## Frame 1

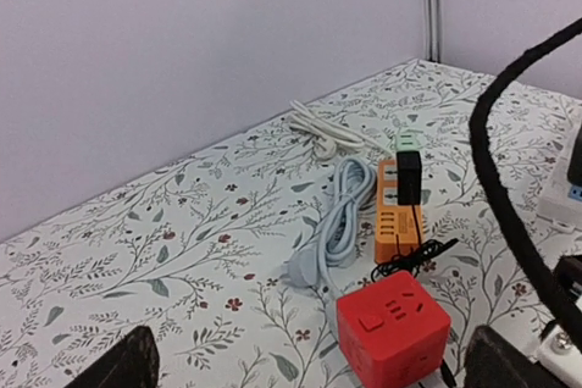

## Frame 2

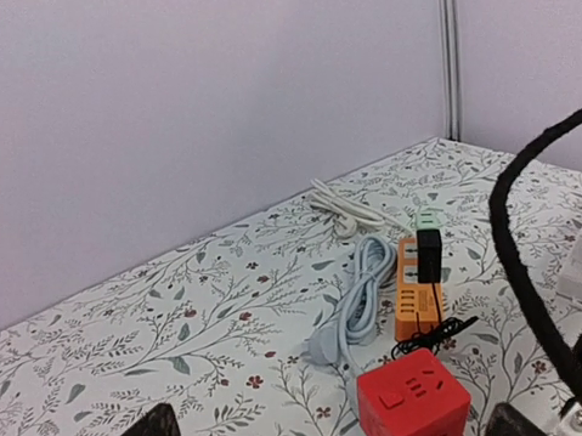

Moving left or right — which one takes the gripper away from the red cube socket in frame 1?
left
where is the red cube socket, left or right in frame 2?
right
